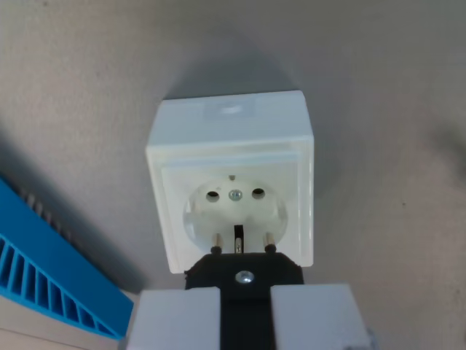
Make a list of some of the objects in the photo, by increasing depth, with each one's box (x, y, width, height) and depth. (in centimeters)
- white power socket: [146, 91, 168, 182]; 15.9 cm
- blue plastic crate: [0, 179, 133, 160]; 20.9 cm

